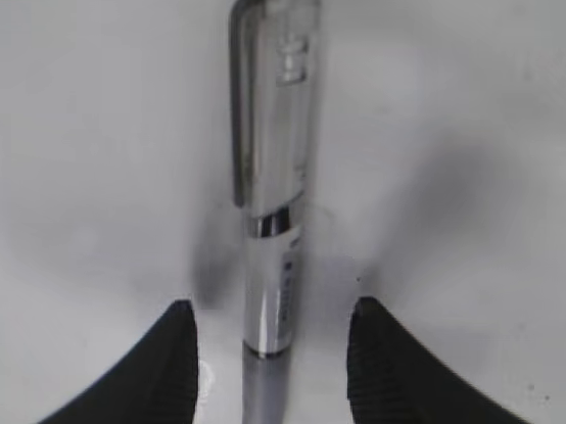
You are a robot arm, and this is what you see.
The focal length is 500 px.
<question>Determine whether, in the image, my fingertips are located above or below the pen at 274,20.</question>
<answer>below</answer>
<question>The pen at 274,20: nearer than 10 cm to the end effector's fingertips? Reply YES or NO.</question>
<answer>YES</answer>
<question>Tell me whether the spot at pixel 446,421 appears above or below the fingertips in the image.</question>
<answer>below</answer>
